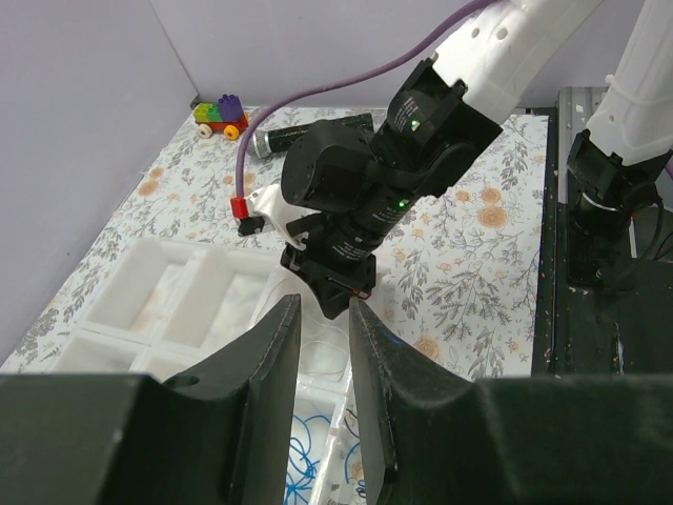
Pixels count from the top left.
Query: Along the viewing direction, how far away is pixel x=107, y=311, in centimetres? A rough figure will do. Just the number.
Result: 54
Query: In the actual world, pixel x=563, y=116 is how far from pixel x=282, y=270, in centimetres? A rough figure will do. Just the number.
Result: 53
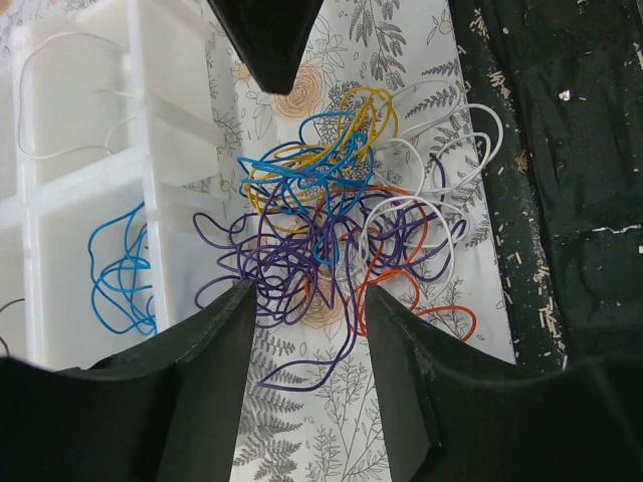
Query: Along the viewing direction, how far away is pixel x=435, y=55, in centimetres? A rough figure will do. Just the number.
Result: 24
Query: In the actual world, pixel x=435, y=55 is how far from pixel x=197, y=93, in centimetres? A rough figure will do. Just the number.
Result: 17
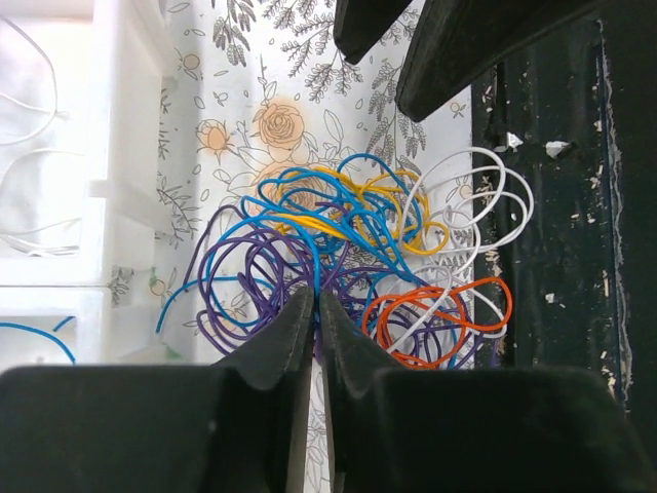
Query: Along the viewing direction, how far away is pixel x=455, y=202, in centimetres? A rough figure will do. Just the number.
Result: 24
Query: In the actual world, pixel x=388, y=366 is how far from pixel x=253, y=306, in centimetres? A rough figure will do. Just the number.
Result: 15
